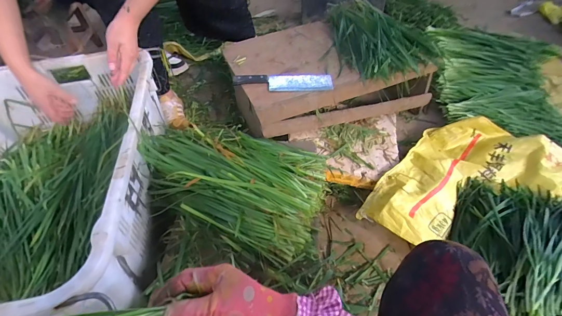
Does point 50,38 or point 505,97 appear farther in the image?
point 50,38

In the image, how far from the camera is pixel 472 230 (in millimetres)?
766

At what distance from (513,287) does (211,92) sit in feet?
3.648

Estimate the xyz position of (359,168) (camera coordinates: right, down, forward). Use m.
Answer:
(0.221, 0.030, 0.879)

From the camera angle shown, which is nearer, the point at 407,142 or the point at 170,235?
the point at 170,235

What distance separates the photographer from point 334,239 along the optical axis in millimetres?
815

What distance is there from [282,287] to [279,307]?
0.694 feet

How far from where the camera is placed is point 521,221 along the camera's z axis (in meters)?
0.736

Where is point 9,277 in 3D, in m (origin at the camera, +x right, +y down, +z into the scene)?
(-0.542, 0.239, 0.625)

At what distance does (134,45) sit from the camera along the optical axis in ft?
2.282

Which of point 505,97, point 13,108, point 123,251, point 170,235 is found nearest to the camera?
point 123,251

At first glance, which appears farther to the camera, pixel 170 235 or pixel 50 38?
pixel 50 38

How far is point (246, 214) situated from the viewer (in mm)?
579

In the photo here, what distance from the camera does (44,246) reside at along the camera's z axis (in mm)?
647

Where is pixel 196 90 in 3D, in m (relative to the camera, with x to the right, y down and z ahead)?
(-0.349, -0.279, 1.286)

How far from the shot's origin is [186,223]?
2.046ft

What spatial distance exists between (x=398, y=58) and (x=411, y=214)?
417mm

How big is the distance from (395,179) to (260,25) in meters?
1.147

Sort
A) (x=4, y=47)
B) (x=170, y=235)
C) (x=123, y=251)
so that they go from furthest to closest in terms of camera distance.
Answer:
(x=4, y=47) → (x=170, y=235) → (x=123, y=251)

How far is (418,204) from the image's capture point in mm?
797

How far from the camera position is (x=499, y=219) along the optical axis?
0.745m

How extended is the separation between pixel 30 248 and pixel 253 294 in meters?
0.589

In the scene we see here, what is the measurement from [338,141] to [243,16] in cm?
60.9
